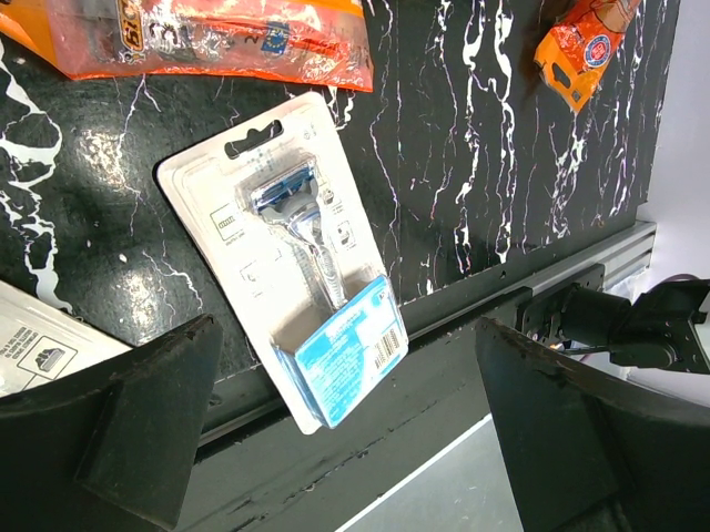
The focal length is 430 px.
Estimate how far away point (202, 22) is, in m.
0.174
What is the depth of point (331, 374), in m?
0.266
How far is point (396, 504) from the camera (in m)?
0.380
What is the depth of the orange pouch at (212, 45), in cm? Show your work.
Physical span ≈ 15.4 cm
Edges: (26, 45), (367, 45)
Span in pixels = 367 - 26 = 341 px
Distance = focal length · physical span / span in pixels = 430 · 15.4 / 341 = 19.4 cm
